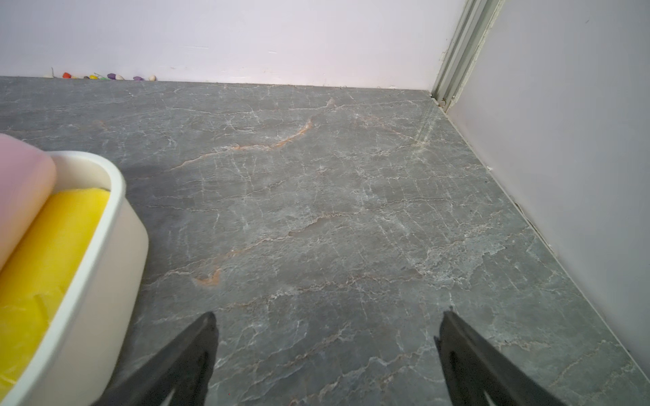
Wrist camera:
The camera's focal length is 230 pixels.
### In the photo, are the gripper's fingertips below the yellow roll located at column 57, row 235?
yes

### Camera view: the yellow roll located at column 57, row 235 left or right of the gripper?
left

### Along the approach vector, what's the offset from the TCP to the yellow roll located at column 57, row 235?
about 5.2cm

